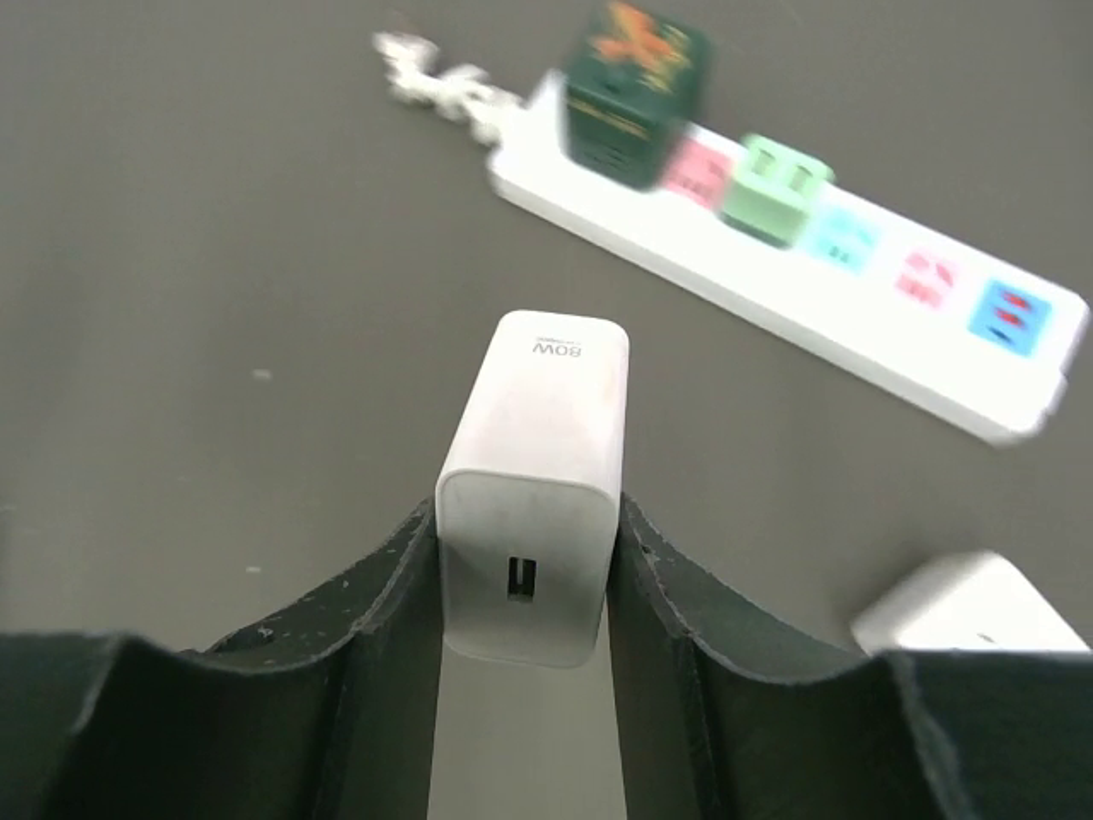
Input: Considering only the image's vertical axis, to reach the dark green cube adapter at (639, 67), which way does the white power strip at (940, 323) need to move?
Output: up
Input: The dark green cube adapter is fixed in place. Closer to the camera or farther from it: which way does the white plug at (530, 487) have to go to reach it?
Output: farther
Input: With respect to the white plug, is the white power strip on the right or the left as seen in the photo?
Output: right
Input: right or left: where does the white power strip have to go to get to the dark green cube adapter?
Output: left
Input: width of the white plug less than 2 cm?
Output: no
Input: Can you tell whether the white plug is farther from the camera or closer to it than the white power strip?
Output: closer
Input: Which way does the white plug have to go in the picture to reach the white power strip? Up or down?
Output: up
